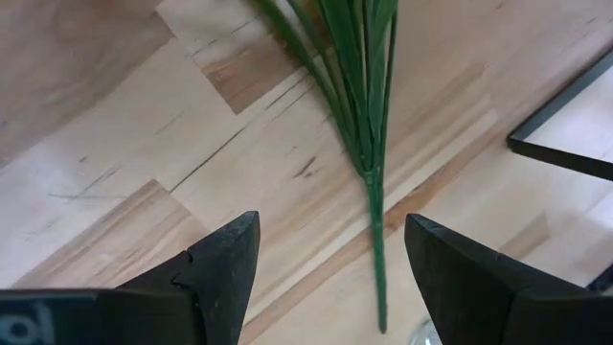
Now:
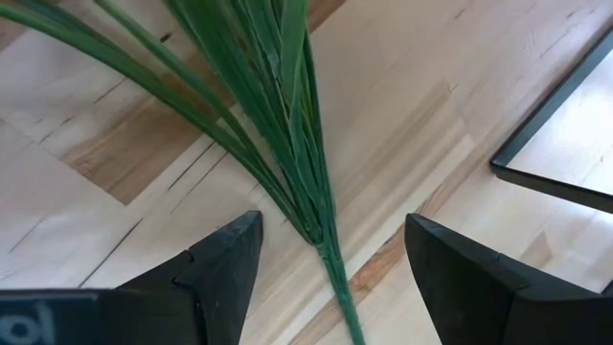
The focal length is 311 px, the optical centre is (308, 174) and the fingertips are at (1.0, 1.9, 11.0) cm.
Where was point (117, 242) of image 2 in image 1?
[224, 142]
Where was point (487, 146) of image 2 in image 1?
[507, 122]
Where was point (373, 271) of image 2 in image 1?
[401, 211]
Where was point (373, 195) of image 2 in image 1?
[412, 144]
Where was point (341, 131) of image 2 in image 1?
[399, 84]
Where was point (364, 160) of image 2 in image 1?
[410, 114]
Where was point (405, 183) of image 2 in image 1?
[437, 141]
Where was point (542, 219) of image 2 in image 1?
[546, 199]
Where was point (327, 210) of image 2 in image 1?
[380, 144]
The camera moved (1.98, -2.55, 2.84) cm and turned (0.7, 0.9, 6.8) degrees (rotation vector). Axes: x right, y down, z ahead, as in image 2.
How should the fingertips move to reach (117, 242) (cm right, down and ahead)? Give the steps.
Same point in image 1: (224, 142)
Lens distortion: small
Corrected for the turn = (224, 142) rotated by (-0.7, -0.9, -6.8) degrees = (216, 156)
Shift in x = 216 - 117 = 99 px
Pixels from centre = 216 - 308 = -92 px
Depth = (focal length · move right - pixels from centre · move ahead) / shift = (311 · 1.98 - (-92) · 2.84) / 99 = (615.78 - (-261.28)) / 99 = 877.06 / 99 = 8.9 cm
Right of the camera = (x - centre x) · depth / focal length = (117 - 308) · 8.9 / 311 = -5.5 cm
Down from the camera = (y - centre y) · depth / focal length = (242 - 174) · 8.9 / 311 = 1.9 cm
Offset = (right, down, depth) - fingertips = (-5.5, 1.9, 8.9) - (1.0, 1.9, 11.0) = (-6.5, 0.0, -2.1) cm
Between the fingers? no
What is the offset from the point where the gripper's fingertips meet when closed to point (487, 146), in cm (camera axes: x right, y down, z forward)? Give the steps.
Same point in image 1: (507, 122)
Lens distortion: small
Corrected for the turn = (507, 122) rotated by (-0.7, -0.9, -6.8) degrees = (493, 104)
Shift in y = 104 - 146 = -42 px
Pixels from centre = 104 - 174 = -70 px
Depth = (focal length · move down - pixels from centre · move ahead) / shift = (311 · (-2.55) - (-70) · 2.84) / (-42) = (-793.05 - (-198.8)) / (-42) = -594.25 / (-42) = 14.1 cm
Right of the camera = (x - centre x) · depth / focal length = (487 - 308) · 14.1 / 311 = 8.1 cm
Down from the camera = (y - centre y) · depth / focal length = (146 - 174) · 14.1 / 311 = -1.3 cm
Offset = (right, down, depth) - fingertips = (8.1, -1.3, 14.1) - (1.0, 1.9, 11.0) = (7.1, -3.2, 3.1) cm
Between the fingers? no
